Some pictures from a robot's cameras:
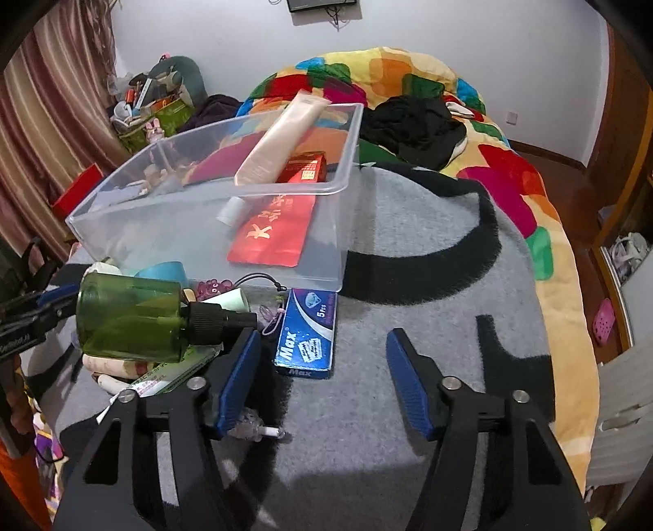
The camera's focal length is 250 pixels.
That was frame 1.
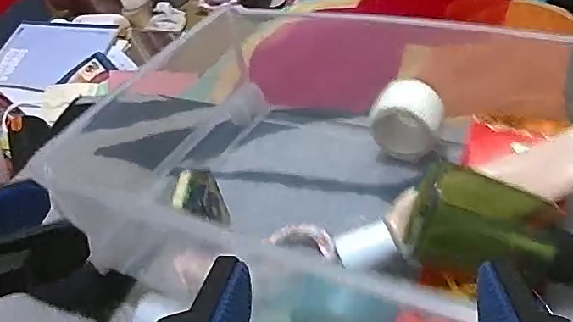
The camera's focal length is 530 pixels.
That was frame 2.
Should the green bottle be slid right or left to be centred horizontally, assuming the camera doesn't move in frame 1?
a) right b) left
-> a) right
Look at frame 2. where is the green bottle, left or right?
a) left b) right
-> b) right
